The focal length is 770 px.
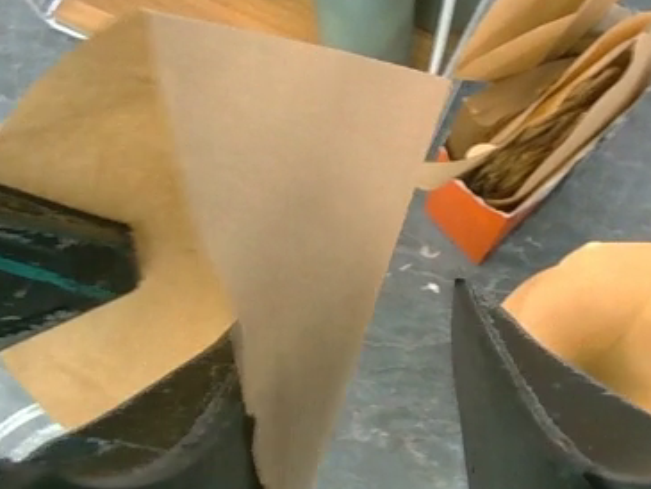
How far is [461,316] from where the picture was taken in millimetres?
136

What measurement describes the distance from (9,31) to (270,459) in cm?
56.3

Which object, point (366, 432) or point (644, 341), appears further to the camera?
point (366, 432)

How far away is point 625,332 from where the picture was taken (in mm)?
351

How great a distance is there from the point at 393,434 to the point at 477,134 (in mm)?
216

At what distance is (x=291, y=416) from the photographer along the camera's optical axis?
0.125 meters

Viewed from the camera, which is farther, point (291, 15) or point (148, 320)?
point (291, 15)

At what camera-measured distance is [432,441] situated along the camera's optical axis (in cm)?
50.0

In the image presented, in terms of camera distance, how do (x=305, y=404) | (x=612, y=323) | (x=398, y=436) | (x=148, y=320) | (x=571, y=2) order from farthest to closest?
(x=398, y=436) > (x=571, y=2) > (x=612, y=323) > (x=148, y=320) > (x=305, y=404)

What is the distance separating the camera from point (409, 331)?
51.8cm

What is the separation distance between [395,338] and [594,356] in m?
0.172

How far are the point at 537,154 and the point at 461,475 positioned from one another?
0.220 meters

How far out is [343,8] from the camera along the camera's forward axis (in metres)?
0.417

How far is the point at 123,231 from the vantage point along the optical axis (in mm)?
141

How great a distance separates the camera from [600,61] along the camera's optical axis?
1.119 ft

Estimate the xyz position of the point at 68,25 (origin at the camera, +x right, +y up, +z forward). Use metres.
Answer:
(-0.189, 0.162, 0.578)

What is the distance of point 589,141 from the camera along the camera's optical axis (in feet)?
1.355

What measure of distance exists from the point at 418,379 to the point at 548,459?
449mm

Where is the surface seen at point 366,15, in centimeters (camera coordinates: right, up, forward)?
(2.3, 12.6, 41.8)

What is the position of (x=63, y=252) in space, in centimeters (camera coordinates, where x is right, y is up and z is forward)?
(-4.2, -0.1, 12.9)

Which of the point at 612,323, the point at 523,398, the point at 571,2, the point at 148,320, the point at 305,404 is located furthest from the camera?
the point at 571,2

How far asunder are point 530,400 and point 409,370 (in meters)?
0.431
